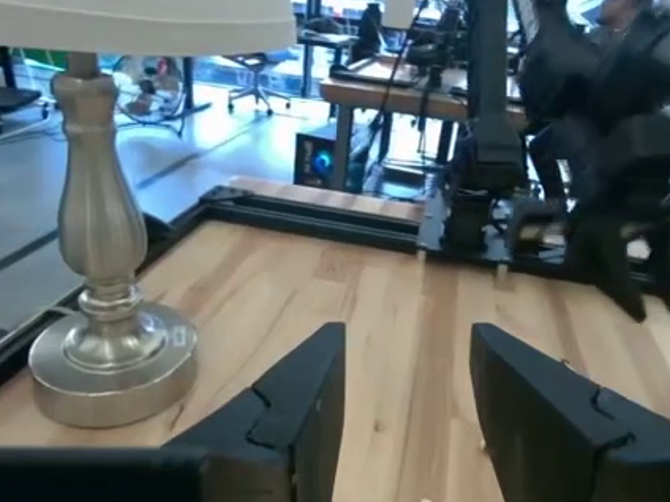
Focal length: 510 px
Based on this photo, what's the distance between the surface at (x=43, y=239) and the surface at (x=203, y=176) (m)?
1.09 metres
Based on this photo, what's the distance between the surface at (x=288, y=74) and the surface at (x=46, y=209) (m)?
2.67 metres
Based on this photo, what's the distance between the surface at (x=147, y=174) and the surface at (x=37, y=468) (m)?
3.56 metres
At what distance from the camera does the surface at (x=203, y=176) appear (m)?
3.39 metres
